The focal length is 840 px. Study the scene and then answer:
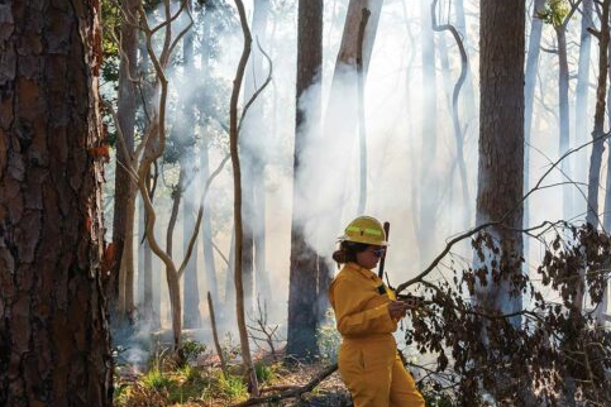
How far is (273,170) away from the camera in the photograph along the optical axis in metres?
49.8

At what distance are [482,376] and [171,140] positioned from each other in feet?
71.4

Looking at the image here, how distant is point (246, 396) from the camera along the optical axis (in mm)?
8060

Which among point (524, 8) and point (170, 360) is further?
point (170, 360)

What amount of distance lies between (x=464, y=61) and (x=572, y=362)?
1763cm

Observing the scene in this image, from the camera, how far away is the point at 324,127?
12337 millimetres

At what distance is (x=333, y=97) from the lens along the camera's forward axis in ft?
40.5

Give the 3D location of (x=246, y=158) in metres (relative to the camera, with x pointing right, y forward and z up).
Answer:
(-1.68, 25.07, 1.29)

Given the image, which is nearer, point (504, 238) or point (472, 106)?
point (504, 238)

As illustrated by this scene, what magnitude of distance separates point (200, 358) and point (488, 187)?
8.42 metres

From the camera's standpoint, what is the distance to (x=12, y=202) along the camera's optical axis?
372cm

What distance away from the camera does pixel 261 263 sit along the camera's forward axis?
25.4 meters

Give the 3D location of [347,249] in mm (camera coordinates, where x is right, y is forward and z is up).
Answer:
(272, 5375, -296)

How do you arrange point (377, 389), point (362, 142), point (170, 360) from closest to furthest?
point (377, 389)
point (170, 360)
point (362, 142)

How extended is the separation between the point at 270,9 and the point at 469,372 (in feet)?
84.2

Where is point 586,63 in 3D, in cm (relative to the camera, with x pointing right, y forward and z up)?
(1109, 3260, 553)

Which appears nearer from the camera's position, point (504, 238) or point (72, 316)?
point (72, 316)

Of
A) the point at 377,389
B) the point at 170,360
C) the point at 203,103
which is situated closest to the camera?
the point at 377,389

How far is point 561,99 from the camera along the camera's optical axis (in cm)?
2733

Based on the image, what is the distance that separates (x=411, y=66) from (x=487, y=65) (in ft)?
100

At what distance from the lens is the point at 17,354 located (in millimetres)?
3715

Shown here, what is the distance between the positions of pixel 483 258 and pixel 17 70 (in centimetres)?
399

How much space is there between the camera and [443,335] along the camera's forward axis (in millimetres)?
6305
